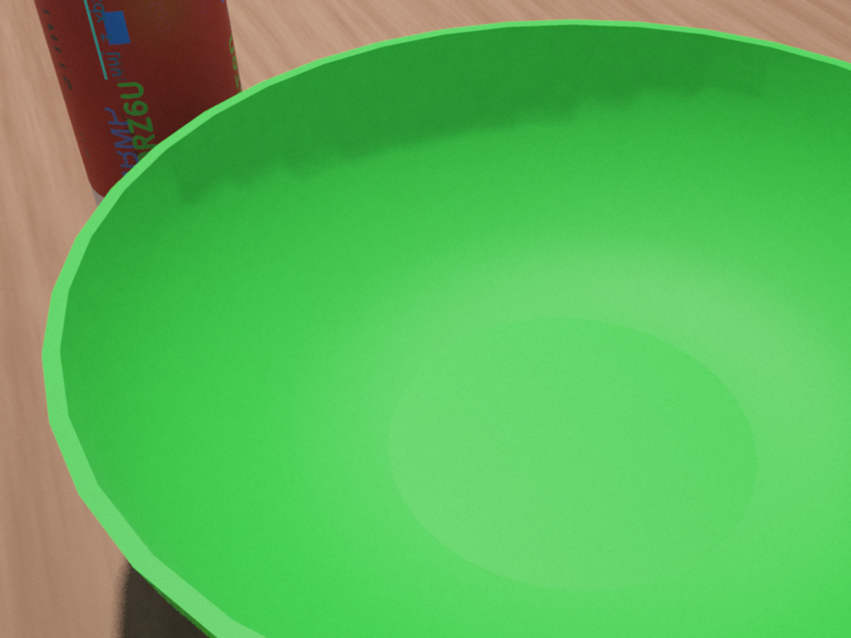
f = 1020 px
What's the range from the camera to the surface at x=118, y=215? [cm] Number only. 20.8
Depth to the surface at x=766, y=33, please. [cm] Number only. 37.5
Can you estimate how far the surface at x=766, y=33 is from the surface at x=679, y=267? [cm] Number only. 16.2
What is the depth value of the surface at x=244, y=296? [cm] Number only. 23.4
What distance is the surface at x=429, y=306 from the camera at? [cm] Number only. 25.6
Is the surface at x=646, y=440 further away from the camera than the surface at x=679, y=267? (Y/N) N
